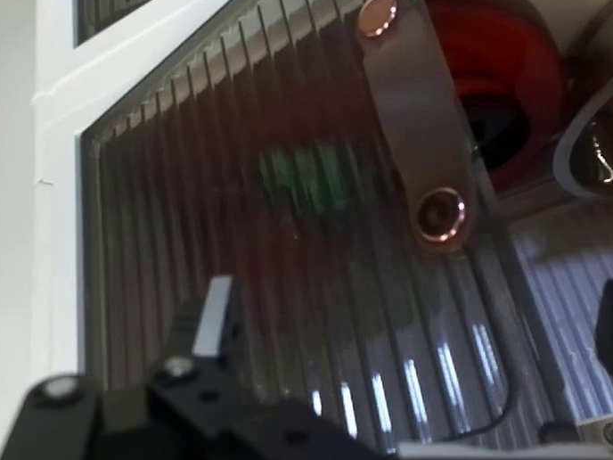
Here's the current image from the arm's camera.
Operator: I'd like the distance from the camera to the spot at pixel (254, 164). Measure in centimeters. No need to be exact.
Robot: It's 28 cm away.
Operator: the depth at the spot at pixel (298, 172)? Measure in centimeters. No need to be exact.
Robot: The camera is 27 cm from the spot at pixel (298, 172).
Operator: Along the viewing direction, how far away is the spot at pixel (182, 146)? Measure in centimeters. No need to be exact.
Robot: 31 cm or so.
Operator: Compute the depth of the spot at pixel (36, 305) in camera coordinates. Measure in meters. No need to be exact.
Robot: About 0.32 m.
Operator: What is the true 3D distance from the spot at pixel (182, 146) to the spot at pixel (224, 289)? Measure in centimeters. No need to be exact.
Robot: Roughly 18 cm in a straight line.
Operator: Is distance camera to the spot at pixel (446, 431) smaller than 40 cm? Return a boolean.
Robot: True
